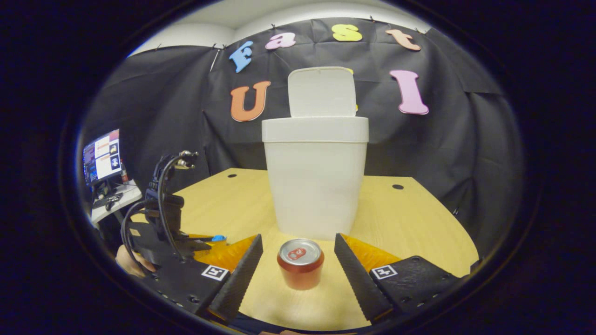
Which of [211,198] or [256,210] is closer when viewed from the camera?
[256,210]

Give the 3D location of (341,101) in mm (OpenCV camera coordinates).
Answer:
(116, -227, 354)

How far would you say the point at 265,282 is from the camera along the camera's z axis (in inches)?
7.86

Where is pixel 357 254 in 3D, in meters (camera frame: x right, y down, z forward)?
(0.047, 0.075, 0.098)

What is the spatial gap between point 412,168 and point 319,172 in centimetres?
67.0

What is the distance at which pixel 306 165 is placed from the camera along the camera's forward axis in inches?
10.28

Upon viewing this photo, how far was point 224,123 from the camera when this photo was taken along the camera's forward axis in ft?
2.92

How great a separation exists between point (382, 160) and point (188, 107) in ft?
4.37

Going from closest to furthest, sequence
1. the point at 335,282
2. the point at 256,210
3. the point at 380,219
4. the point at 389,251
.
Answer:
the point at 335,282 → the point at 389,251 → the point at 380,219 → the point at 256,210

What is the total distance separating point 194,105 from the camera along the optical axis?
0.80m

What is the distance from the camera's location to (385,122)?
1.936ft

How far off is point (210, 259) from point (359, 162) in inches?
9.92

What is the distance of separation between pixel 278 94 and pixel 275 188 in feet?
2.35

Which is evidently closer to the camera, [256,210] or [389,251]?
[389,251]

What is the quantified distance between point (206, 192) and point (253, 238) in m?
0.60

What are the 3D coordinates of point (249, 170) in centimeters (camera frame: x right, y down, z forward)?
(-32.0, -1.9, 90.6)

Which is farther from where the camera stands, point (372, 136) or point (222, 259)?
point (372, 136)

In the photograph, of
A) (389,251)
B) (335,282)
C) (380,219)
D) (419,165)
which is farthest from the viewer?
(419,165)

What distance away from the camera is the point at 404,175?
657 mm

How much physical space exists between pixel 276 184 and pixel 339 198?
12.8 cm

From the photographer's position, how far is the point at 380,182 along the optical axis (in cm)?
63.3

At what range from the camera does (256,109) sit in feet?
2.67

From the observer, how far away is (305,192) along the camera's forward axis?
28.3 centimetres
